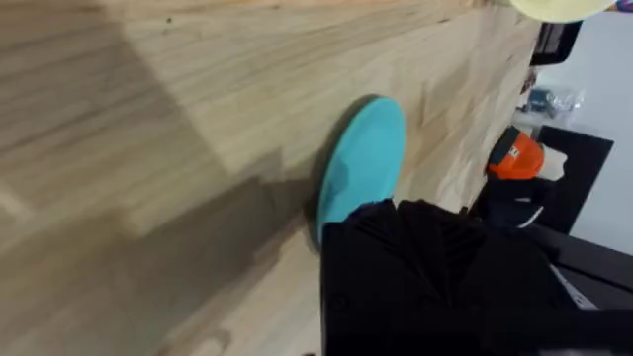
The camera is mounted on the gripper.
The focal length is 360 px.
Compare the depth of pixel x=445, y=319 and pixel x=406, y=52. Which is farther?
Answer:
Pixel x=406, y=52
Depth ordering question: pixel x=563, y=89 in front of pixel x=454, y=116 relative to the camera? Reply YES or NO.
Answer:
NO
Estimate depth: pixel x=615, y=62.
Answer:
202.8 centimeters
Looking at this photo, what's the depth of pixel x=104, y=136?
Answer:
10.0 centimeters
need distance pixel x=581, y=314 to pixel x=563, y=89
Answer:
261.5 centimeters
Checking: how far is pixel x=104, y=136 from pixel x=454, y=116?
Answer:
40.4 centimeters
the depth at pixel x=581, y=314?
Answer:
10.7 centimeters
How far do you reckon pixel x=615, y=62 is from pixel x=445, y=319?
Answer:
263.5 centimeters
